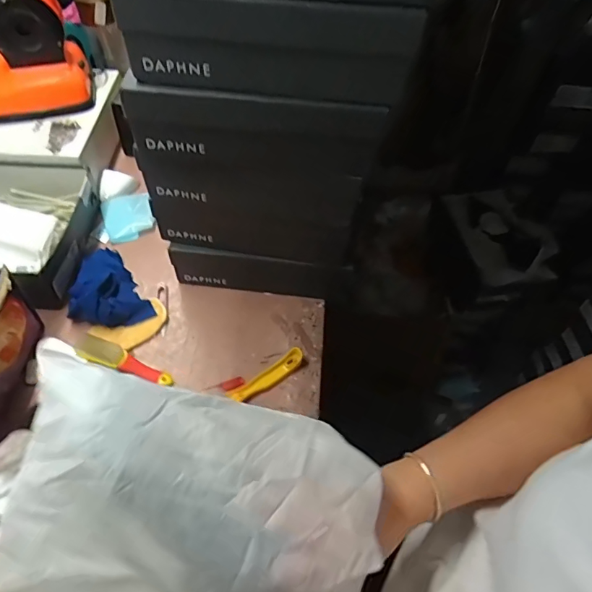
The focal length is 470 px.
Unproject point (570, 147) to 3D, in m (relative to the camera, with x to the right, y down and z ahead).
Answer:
(0.700, -0.383, 1.229)

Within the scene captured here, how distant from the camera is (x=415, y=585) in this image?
1.342 ft

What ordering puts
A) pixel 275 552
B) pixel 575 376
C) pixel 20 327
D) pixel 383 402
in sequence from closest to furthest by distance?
1. pixel 275 552
2. pixel 575 376
3. pixel 20 327
4. pixel 383 402

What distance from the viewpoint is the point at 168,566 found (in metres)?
0.34

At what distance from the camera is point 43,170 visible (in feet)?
2.77

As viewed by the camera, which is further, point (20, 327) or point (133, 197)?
point (133, 197)

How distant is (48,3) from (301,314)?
0.67 meters

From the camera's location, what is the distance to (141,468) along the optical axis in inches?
13.55

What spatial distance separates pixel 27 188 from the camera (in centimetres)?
87.3

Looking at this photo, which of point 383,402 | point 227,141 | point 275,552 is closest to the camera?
point 275,552

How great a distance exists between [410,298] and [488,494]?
802mm

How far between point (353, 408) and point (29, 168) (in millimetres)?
1020

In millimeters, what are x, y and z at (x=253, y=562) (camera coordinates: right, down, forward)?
(-30, 186, 330)

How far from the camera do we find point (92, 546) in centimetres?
34.1

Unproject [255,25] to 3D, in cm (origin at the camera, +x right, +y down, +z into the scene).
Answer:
(-4.0, -26.1, 44.7)

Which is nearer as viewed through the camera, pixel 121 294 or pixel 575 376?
pixel 575 376

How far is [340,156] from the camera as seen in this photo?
55.1 centimetres

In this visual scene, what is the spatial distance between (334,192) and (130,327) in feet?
1.27

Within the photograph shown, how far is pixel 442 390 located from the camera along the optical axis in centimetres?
148.8

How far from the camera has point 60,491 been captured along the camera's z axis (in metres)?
0.34

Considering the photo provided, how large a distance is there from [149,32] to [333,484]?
453 mm

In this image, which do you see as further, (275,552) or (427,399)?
(427,399)

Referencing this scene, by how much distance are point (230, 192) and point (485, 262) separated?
69.5 cm
